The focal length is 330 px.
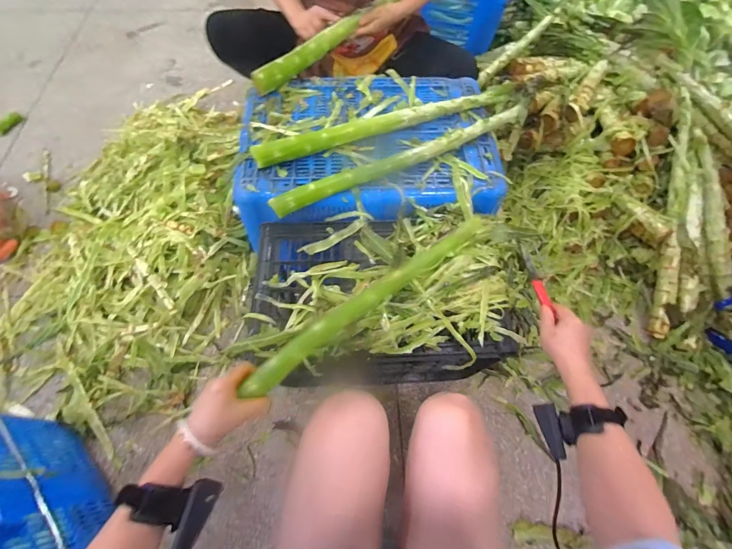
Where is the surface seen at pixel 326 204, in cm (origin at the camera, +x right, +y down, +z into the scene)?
(-8.5, -15.1, 71.1)

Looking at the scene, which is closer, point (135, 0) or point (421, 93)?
point (421, 93)

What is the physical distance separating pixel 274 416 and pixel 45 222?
0.955m

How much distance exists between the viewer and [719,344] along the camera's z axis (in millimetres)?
958

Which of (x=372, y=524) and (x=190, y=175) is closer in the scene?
(x=372, y=524)

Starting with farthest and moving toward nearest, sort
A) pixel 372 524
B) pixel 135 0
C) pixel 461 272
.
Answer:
pixel 135 0 > pixel 461 272 > pixel 372 524

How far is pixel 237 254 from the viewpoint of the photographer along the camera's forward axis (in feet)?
3.155

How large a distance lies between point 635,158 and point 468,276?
68.6cm

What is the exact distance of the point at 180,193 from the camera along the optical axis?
94.0 centimetres

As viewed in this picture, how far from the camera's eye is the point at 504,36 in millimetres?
1462

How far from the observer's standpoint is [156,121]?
1154 mm

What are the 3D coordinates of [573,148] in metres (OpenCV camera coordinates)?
(0.602, -0.363, 0.954)

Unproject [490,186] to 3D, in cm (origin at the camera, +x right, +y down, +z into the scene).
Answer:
(26.4, -18.7, 70.2)

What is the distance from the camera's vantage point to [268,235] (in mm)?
669

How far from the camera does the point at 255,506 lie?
0.740m

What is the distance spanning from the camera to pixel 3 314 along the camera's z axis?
904 mm

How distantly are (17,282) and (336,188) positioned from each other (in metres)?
1.000

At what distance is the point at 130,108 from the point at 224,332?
991 millimetres

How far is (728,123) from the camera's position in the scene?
864 mm

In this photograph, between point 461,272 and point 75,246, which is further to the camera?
point 75,246

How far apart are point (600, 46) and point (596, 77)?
161mm

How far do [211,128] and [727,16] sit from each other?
1984mm

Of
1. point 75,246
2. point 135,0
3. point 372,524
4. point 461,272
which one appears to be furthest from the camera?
point 135,0
